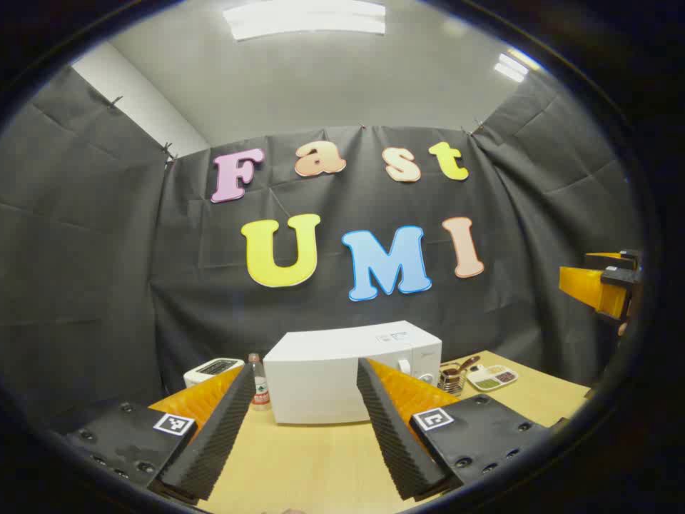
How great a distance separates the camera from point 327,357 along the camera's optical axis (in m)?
0.474

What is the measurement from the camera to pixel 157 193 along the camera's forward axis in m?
0.911

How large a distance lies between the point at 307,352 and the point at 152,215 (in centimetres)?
109.4

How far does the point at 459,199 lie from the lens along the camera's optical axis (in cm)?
107.8

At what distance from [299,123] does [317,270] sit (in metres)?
2.321

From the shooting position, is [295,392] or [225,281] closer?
[295,392]

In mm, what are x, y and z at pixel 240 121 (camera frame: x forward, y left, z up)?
(2062, 1109, 1866)

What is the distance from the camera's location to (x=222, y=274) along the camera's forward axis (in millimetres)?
870

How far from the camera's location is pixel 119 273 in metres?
0.612

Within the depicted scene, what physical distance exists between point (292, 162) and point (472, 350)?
4.467 feet

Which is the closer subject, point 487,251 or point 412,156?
point 487,251

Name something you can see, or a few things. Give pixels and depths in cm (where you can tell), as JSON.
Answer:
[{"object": "bottle", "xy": [258, 382]}, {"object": "toaster", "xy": [212, 370], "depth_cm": 55.5}, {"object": "table", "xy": [302, 464]}]

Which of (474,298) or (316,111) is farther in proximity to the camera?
(316,111)

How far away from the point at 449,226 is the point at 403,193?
11.38 inches

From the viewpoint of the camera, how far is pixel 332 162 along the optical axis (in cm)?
107.7

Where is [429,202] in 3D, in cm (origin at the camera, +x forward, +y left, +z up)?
(105.9, -44.2, 30.5)

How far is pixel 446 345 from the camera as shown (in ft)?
2.831

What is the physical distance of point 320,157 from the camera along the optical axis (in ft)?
3.563
